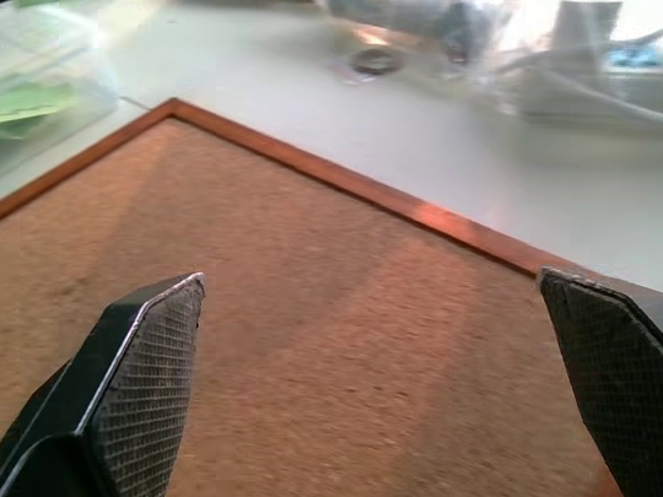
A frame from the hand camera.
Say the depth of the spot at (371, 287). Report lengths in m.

0.257

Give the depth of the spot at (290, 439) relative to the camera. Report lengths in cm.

20.2

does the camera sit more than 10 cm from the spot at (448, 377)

Yep

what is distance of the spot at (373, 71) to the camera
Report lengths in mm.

425

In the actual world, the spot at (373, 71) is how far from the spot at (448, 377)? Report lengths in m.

0.298

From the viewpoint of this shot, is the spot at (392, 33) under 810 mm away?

Yep

